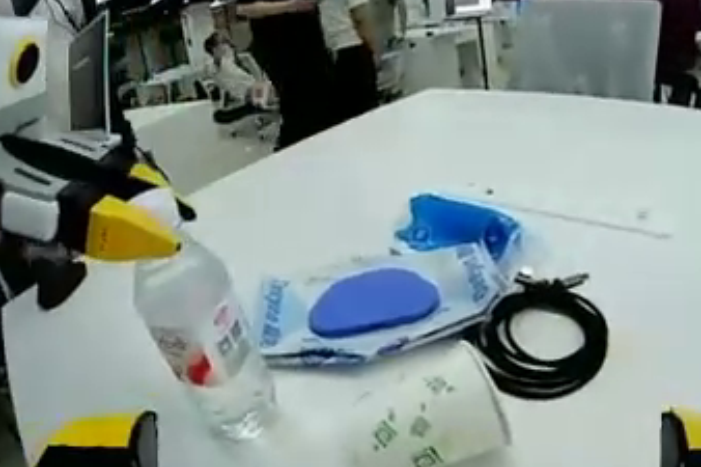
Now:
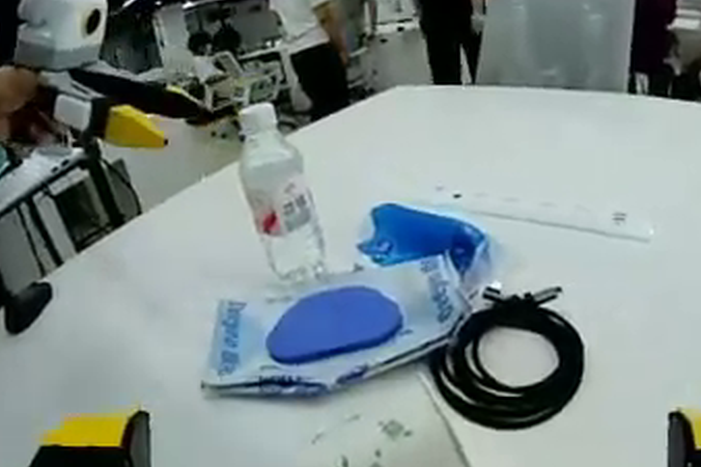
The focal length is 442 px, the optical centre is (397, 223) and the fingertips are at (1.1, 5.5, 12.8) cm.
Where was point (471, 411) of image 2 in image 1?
[504, 382]
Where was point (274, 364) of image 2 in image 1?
[315, 337]
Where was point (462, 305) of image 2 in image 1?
[497, 285]
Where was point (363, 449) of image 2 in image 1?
[408, 404]
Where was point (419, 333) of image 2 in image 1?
[456, 310]
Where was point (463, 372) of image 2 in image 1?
[496, 347]
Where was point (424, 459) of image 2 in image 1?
[465, 415]
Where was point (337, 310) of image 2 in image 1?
[376, 289]
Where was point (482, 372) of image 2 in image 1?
[514, 347]
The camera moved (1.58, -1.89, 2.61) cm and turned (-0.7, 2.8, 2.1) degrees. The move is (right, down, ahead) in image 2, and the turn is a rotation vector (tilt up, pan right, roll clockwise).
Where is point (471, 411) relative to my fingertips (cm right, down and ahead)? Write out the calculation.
Same point in image 1: (504, 382)
Lens distortion: too large to triangulate
Depth by eye ≈ 27.4 cm
Right of the camera ≈ 5.0 cm
Down from the camera ≈ 12.6 cm
Offset = (right, down, depth) - fingertips = (5.0, 12.6, 27.4) - (1.1, 5.5, 12.8) = (3.9, 7.1, 14.6) cm
Would the fingertips close on that exact spot? no
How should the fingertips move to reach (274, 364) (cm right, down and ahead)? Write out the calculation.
Same point in image 1: (315, 337)
Lens distortion: too large to triangulate
Depth by eye ≈ 34.2 cm
Right of the camera ≈ -10.2 cm
Down from the camera ≈ 11.6 cm
Offset = (right, down, depth) - fingertips = (-10.2, 11.6, 34.2) - (1.1, 5.5, 12.8) = (-11.3, 6.1, 21.4) cm
Would the fingertips close on that exact spot? no
